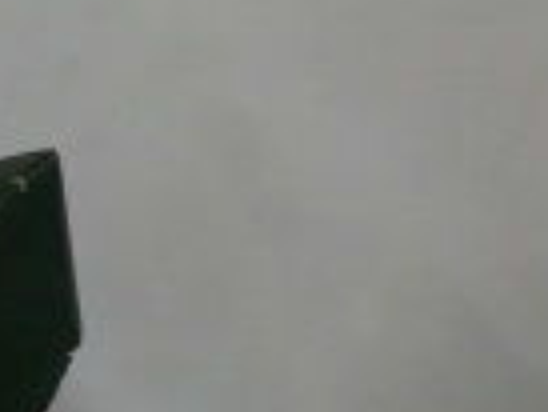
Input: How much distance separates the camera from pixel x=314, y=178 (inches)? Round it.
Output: Its depth is about 6 inches.
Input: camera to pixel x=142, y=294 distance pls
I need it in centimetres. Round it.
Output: 15 centimetres or so.
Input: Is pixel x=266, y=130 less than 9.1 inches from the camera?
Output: Yep.
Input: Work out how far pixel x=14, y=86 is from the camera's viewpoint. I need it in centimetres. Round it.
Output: Somewhere near 17 centimetres.
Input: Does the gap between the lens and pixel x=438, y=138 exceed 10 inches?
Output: Nope.
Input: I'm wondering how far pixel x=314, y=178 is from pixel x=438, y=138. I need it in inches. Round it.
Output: I'd say 1 inch.
